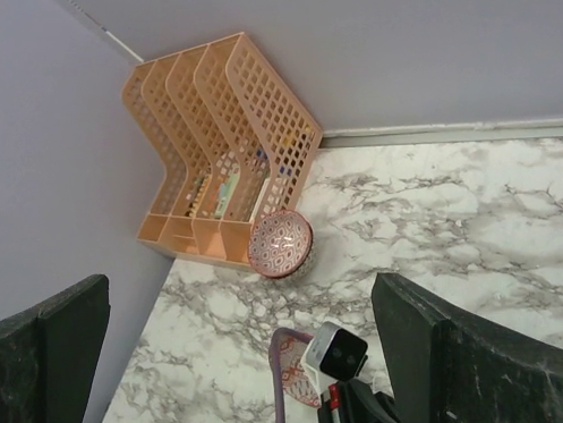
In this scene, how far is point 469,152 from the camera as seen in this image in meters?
0.711

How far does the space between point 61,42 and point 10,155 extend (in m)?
0.237

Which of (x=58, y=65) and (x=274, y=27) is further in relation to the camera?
(x=58, y=65)

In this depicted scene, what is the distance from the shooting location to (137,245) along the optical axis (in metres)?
0.965

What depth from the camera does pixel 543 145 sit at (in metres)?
0.650

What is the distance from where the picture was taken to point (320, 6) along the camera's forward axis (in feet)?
2.095

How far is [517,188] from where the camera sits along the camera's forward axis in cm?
64.0

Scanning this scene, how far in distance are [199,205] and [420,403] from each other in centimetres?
84.3

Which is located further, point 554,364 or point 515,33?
point 515,33

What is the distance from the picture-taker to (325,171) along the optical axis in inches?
34.06

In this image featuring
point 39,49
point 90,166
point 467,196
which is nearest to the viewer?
point 467,196

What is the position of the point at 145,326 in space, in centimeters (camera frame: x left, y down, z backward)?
(30.7, 25.8, -98.5)

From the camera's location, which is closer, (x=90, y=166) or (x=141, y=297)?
(x=90, y=166)

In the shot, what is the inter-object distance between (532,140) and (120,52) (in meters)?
0.774

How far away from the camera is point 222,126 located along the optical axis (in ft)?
2.644

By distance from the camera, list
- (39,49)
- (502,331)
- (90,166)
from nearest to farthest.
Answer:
(502,331) → (39,49) → (90,166)

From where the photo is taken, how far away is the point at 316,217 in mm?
822

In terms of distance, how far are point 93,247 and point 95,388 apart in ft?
0.974

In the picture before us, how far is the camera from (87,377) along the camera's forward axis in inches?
4.91

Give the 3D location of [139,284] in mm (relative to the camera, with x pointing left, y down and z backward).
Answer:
(315, 161, -974)

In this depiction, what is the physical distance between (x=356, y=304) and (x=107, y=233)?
0.535 meters

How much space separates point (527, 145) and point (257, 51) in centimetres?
44.7

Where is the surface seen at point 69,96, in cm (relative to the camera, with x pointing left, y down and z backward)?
(40.7, -21.9, -83.9)
